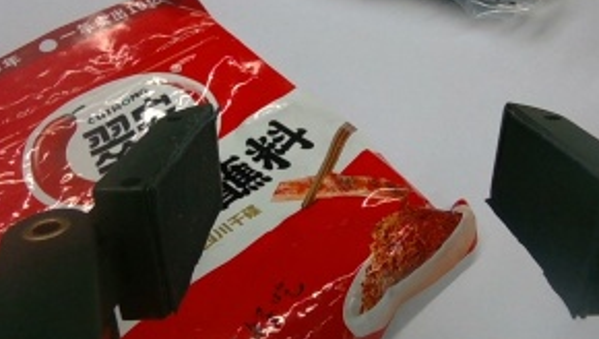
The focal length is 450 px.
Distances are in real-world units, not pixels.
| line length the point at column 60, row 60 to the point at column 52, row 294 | 19 centimeters |
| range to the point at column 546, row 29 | 27 centimeters |
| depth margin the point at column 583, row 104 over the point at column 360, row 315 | 9 centimeters |
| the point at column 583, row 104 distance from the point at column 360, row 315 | 18 centimeters |
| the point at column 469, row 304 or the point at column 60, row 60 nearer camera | the point at column 469, row 304 |
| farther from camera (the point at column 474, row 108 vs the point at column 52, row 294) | the point at column 474, row 108 |
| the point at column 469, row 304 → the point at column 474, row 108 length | 11 centimeters |
